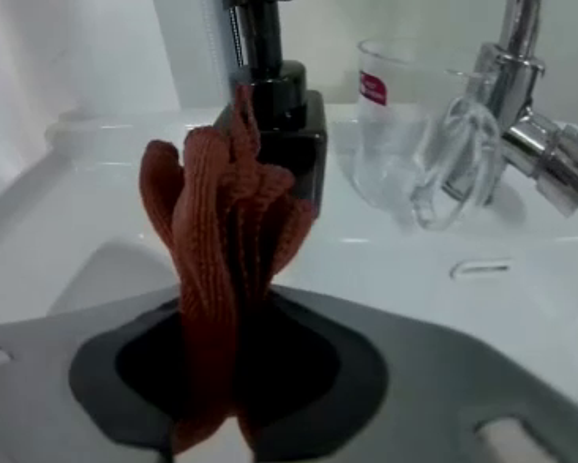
**What's the camera depth reading for the spot at (152, 87)? Tell me briefly.**
Approximately 0.191 m.

**How much distance separates the camera from the spot at (18, 108)? Tell me briefly.**
Somewhere near 0.210 m.

**Find the distance between the spot at (204, 103) and the spot at (387, 51). Tell me briefly.**
roughly 0.263 m

**Tell me the distance from the viewpoint to the spot at (193, 122). Tell me briefly.**
I'd say 0.211 m.

**Give me the depth of the spot at (204, 103). Tell me briefly.**
0.247 m or so.

**Find the depth of the spot at (108, 16). Tell me briefly.**
The camera is 0.125 m from the spot at (108, 16).

**Range to the spot at (65, 128)? Tell me briefly.**
Roughly 0.209 m from the viewpoint.

**Next, the distance between the spot at (152, 87) and the spot at (18, 108). Tell me briefly.**
It comes to 0.340 m.

